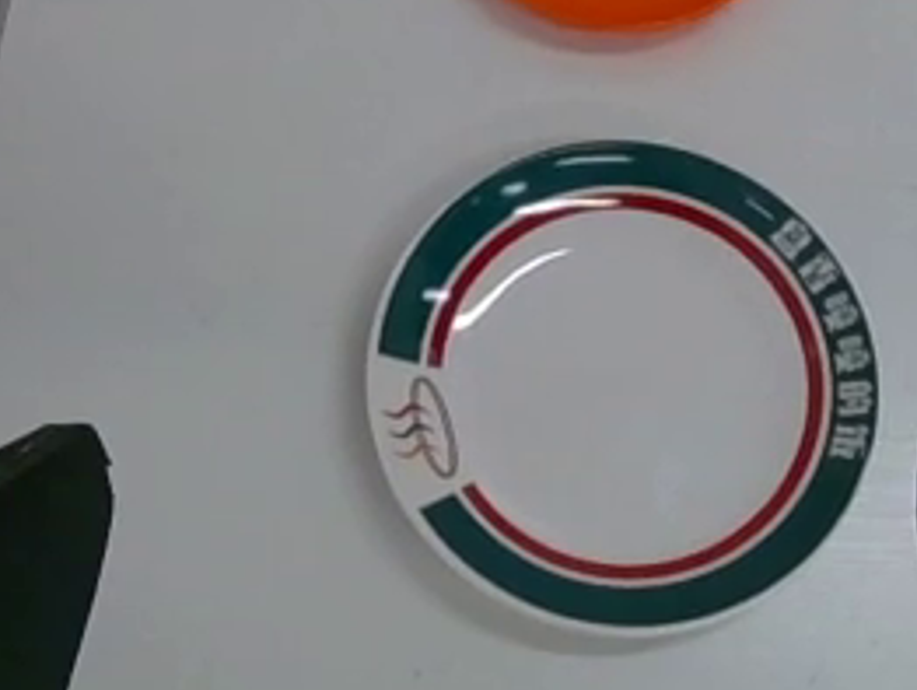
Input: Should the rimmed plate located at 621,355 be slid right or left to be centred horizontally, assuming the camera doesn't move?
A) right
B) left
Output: B) left
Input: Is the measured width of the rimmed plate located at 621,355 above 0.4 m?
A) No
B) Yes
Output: A) No
